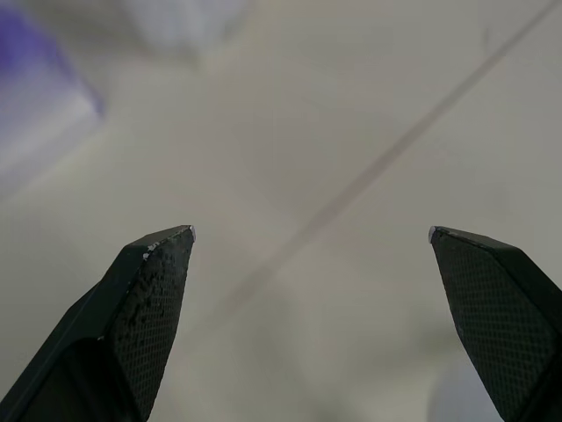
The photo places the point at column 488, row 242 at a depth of 8.0 cm.
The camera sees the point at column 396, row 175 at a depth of 20.4 cm.
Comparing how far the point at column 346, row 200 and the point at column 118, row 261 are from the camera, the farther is the point at column 346, row 200.
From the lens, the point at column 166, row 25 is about 22.3 cm away.
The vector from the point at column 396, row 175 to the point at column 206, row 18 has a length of 16.0 cm.
